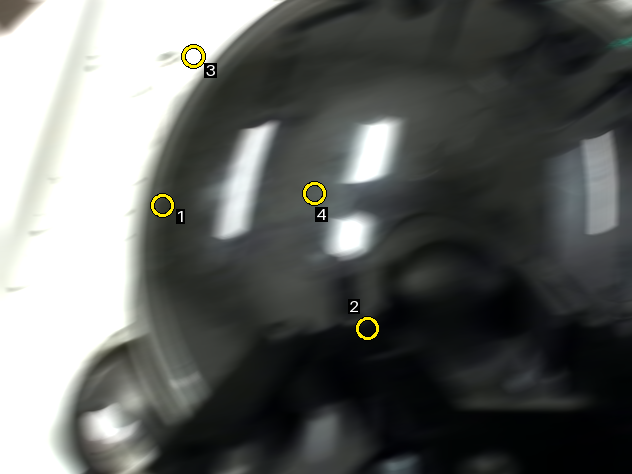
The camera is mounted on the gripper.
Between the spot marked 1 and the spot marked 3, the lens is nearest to the spot marked 1.
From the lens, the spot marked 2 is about 12 cm away.
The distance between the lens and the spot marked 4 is 20 cm.
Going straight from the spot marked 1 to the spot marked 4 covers 6 cm.
